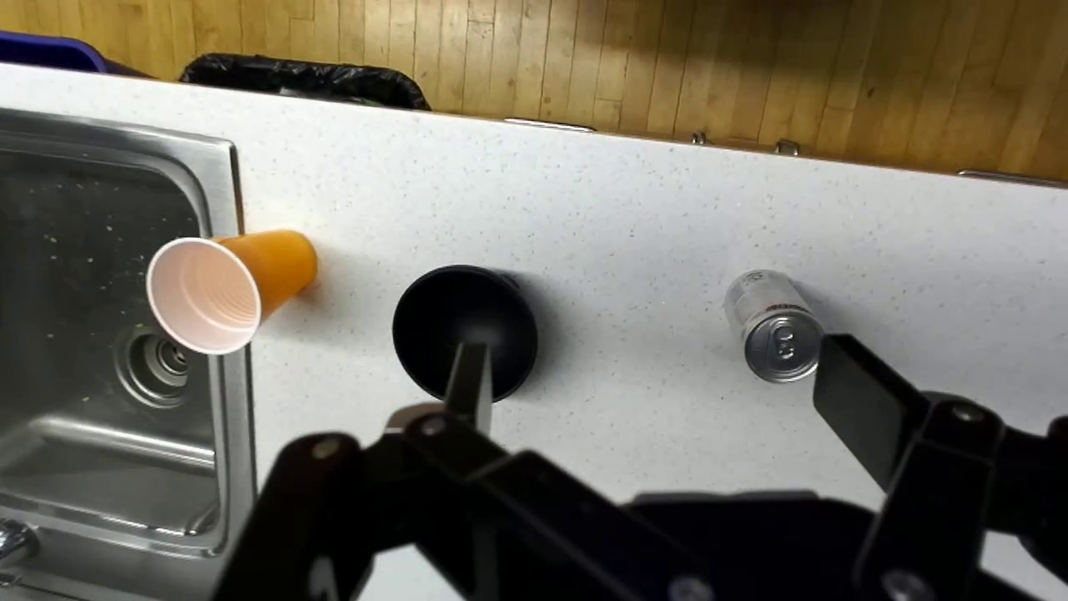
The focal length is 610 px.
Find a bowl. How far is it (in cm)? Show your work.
Position in the image: (450, 320)
Edge pixels: (392, 328), (538, 337)
Size in the image = √((538 − 392)² + (337 − 328)²) = 146 px
True size ≈ 12.1 cm
Depth = focal length × true size / size in the image = 610 × 12.1 / 146 = 50.6 cm
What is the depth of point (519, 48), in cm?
130.4
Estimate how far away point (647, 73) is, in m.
1.281
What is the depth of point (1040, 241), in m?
0.466
